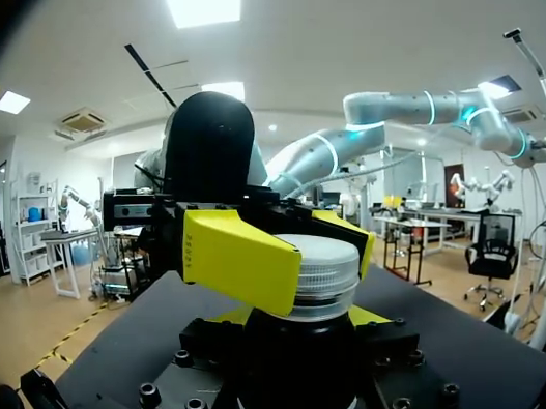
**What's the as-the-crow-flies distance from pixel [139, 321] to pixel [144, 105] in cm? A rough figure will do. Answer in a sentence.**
The distance separating pixel [139, 321] and pixel [144, 105] is roughly 376 centimeters.

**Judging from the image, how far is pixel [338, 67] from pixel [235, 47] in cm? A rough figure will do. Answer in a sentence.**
The vector from pixel [338, 67] to pixel [235, 47] has a length of 114 centimeters.

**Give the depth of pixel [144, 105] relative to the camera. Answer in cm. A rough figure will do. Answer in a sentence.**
Pixel [144, 105] has a depth from the camera of 294 centimeters.

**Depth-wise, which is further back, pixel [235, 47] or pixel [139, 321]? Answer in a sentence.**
Comparing pixel [235, 47] with pixel [139, 321], the object at greater depth is pixel [235, 47].

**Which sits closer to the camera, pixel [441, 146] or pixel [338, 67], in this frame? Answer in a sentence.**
Of pixel [441, 146] and pixel [338, 67], the lower depth value goes to pixel [338, 67].

